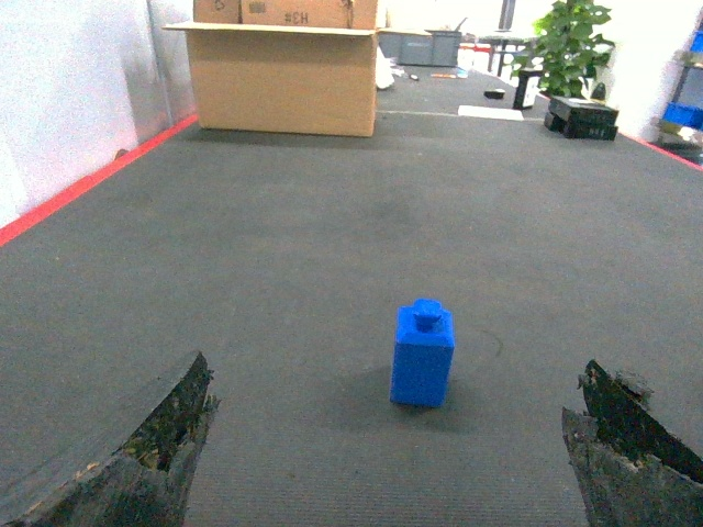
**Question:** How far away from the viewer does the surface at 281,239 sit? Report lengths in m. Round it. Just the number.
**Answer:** 0.64

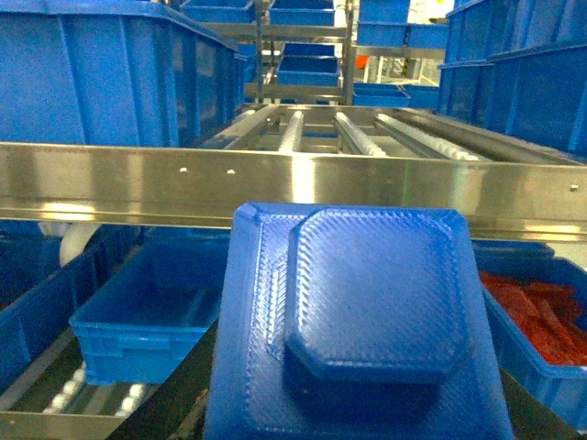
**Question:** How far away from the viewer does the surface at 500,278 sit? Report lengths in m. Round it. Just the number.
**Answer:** 1.08

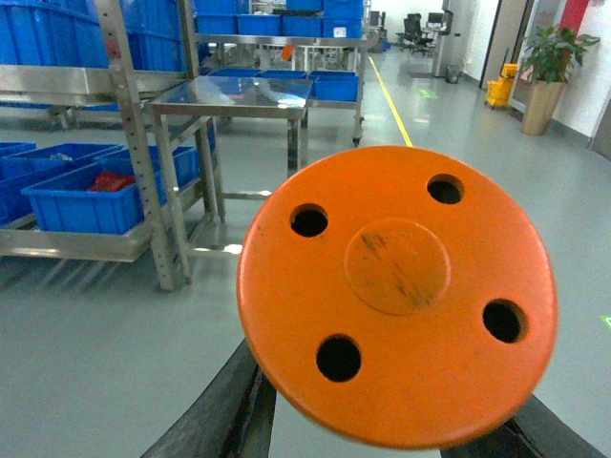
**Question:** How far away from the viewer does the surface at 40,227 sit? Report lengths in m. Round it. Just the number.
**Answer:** 1.38

